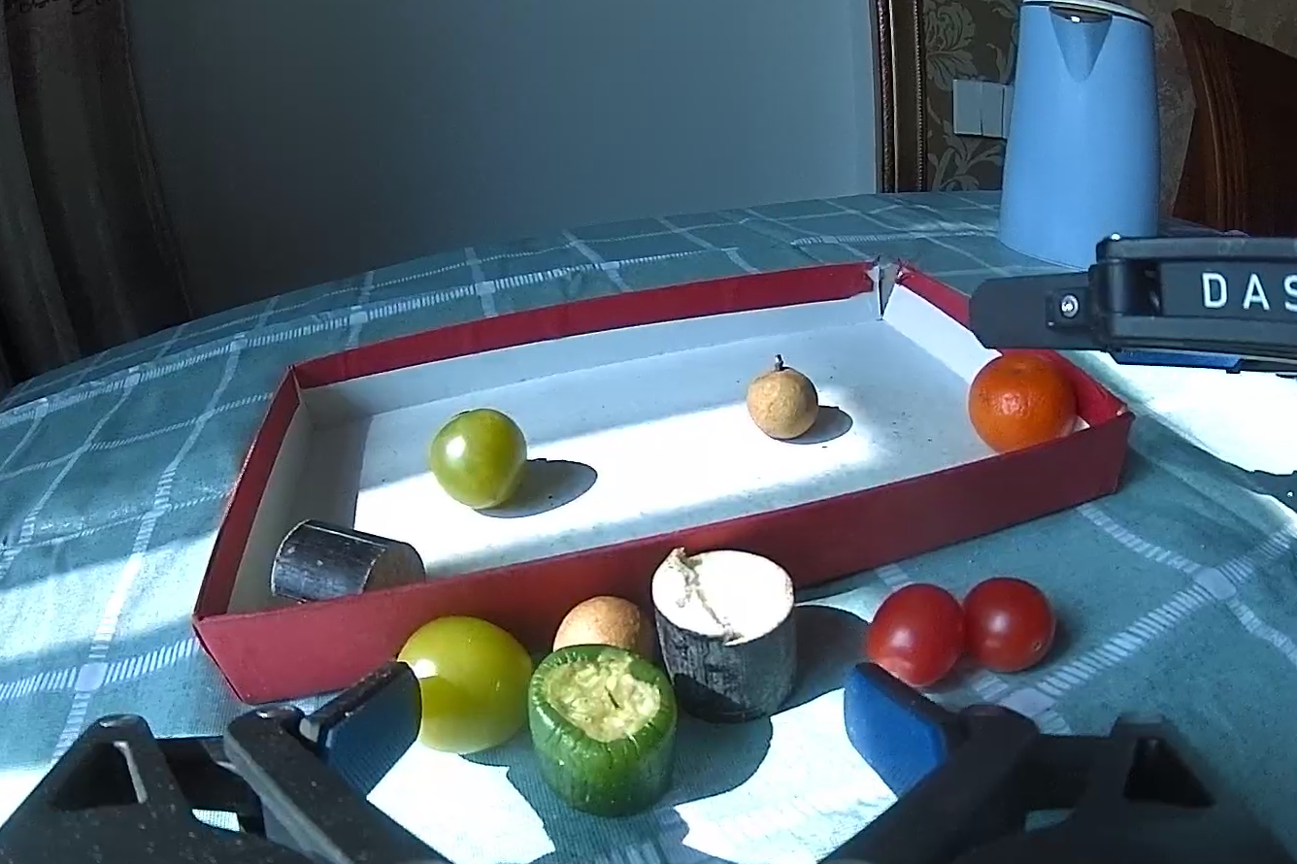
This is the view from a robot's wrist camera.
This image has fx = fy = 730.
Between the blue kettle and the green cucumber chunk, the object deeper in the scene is the blue kettle.
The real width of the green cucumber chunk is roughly 1.2 inches.
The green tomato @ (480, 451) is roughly 1.3 inches across.
